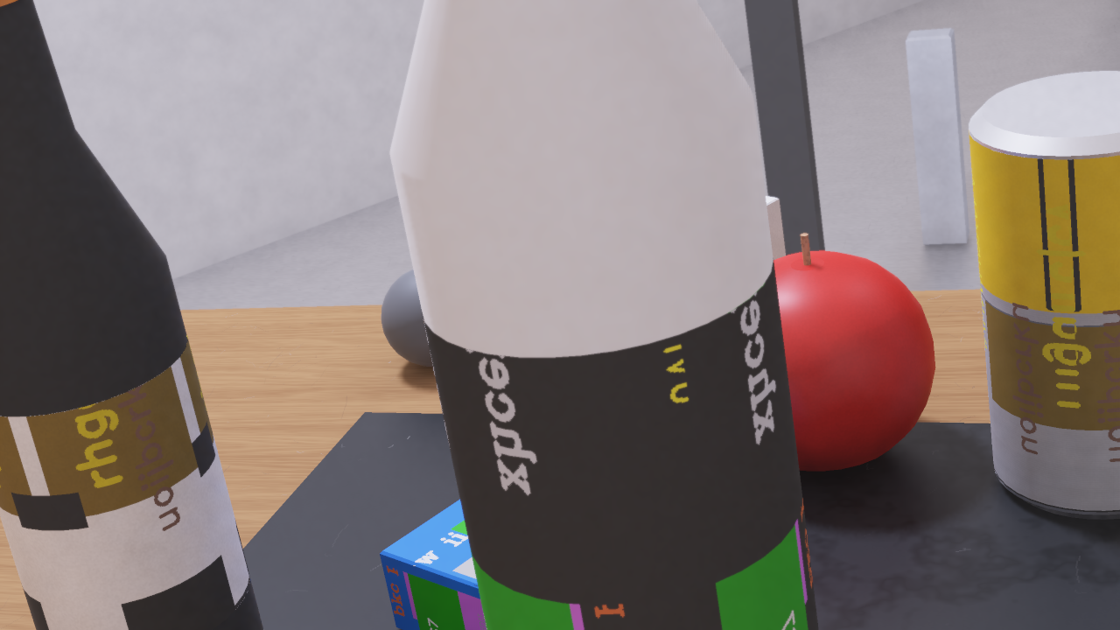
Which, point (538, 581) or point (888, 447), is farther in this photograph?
point (888, 447)

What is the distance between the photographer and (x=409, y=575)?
0.550m

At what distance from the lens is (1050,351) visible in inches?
21.26

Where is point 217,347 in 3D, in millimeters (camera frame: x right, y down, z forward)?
(-146, 14, 794)

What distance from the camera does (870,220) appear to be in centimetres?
311.1

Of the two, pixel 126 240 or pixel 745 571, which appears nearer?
pixel 745 571

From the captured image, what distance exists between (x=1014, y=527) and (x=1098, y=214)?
0.104m

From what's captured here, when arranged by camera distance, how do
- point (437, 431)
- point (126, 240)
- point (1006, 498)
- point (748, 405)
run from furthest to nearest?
point (437, 431)
point (1006, 498)
point (126, 240)
point (748, 405)

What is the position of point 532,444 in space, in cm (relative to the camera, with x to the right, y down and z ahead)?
(-0.6, 2.6, 37.8)

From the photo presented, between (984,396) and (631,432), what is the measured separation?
303mm

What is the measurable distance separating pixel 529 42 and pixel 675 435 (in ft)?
0.276

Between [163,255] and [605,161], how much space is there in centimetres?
17.8

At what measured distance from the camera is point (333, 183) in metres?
3.526

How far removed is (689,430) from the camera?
1.232 feet

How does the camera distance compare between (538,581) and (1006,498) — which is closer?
(538,581)

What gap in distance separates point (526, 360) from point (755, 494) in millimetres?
60

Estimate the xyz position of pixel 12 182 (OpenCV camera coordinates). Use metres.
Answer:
(-0.134, -0.033, 0.457)

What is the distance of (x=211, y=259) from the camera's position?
3.419m

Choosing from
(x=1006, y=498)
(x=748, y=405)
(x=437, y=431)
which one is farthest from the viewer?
(x=437, y=431)

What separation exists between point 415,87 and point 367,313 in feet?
1.436

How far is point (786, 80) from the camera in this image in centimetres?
232.7

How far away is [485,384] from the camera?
37.8 centimetres

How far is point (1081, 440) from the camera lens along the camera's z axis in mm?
547
